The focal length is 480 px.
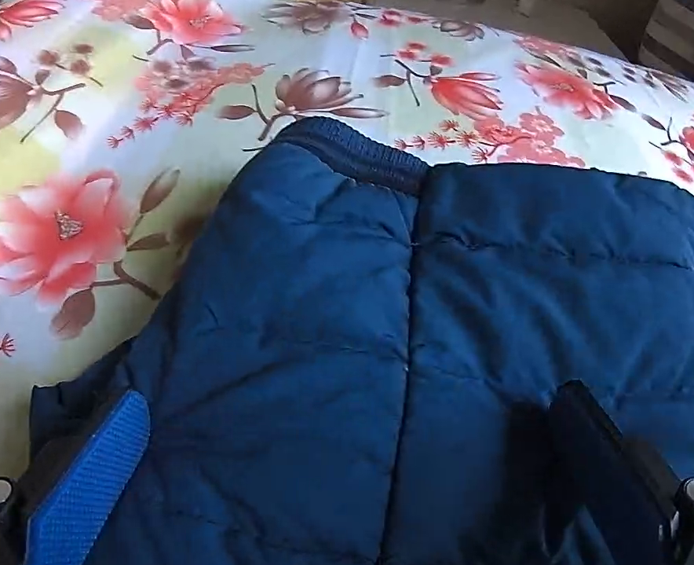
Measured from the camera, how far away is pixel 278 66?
0.293 metres

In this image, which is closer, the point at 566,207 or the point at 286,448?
the point at 286,448

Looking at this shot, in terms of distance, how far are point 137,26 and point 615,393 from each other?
347 millimetres

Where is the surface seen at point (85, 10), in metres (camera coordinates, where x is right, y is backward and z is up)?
(-0.187, -0.268, 0.190)

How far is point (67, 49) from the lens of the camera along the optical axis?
24.4cm

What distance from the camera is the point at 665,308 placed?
0.126m

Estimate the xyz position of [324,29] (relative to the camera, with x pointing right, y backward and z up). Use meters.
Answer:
(-0.017, -0.335, 0.193)

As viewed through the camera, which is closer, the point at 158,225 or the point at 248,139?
the point at 158,225

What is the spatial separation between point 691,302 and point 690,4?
881 millimetres

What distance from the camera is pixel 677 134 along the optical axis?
11.26 inches

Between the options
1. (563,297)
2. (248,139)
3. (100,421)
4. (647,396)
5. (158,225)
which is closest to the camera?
(100,421)

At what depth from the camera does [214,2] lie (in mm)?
338

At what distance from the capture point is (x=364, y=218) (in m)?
0.153

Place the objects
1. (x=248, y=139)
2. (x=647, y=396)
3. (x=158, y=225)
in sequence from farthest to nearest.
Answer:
(x=248, y=139) > (x=158, y=225) > (x=647, y=396)

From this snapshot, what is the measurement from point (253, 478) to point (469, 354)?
0.206 feet

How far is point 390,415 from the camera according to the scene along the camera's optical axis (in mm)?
112

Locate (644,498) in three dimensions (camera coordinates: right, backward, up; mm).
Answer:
(50, -65, -37)

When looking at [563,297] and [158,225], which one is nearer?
[563,297]

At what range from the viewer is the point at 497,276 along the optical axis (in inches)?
5.45

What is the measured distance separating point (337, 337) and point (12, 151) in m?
0.199

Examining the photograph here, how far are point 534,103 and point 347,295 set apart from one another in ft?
0.766

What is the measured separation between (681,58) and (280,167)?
900mm

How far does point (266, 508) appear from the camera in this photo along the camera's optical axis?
96mm
